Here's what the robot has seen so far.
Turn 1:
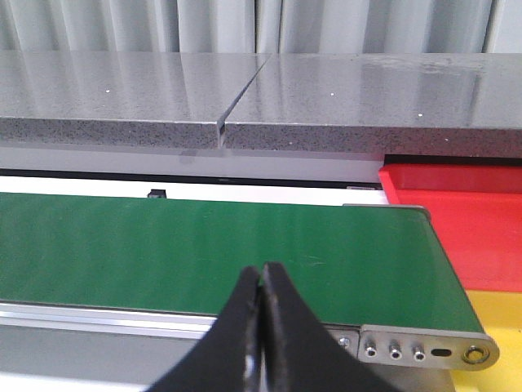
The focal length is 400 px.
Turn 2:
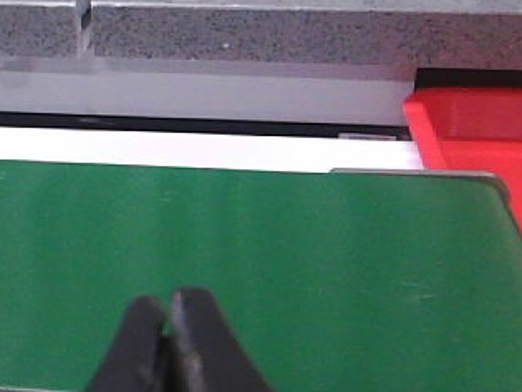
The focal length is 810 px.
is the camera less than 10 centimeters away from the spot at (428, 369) No
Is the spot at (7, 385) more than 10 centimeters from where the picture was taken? Yes
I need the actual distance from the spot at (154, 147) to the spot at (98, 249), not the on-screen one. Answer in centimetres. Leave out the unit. 23.5
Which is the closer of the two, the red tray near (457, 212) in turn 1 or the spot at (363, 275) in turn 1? spot at (363, 275) in turn 1
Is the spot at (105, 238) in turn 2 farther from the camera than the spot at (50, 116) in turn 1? No
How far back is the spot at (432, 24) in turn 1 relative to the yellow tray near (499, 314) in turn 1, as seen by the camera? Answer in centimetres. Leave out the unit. 77.7
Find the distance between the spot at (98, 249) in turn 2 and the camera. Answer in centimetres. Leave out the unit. 32.5
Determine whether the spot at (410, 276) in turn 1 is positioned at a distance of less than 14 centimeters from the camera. No
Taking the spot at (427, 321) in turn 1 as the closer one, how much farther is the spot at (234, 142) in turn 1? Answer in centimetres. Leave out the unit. 29.0
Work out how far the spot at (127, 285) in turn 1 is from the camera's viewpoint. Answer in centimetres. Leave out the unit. 28.5
